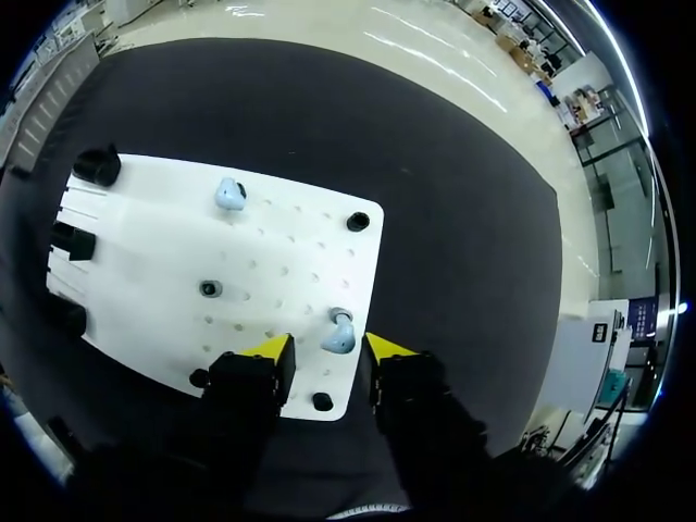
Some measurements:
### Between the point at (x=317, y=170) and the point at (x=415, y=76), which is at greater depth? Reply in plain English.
The point at (x=415, y=76) is deeper.

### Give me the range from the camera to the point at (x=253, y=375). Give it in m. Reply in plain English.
It's 0.069m away.

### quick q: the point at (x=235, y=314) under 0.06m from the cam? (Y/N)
N.

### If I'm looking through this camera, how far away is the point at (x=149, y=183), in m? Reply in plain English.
0.121m.

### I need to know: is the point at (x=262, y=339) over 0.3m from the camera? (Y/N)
N.

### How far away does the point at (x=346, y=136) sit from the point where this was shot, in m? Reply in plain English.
0.168m or so.

